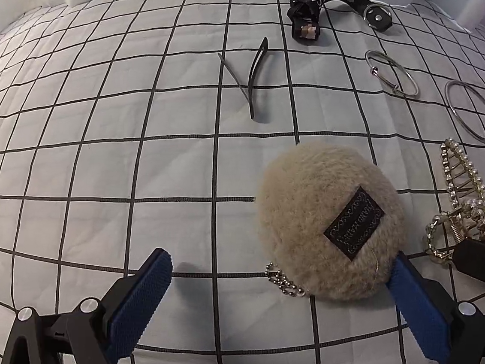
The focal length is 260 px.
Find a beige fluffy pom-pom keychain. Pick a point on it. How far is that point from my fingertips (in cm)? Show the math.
Where the fingertips would meet: at (278, 246), depth ≈ 13.1 cm
Beige fluffy pom-pom keychain: at (331, 214), depth ≈ 9.4 cm
Ahead = object depth − fingertip depth = 9.4 − 13.1 = -3.7 cm
Right of the fingertips ≈ 1.9 cm
Down from the fingertips ≈ -2.1 cm
Straight-line distance = √(ahead² + right² + down²) = √((-3.7)² + 1.9² + (-2.1)²) = 4.7 cm
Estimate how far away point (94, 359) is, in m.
0.041
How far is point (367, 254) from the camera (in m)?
0.094
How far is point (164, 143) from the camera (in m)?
0.143
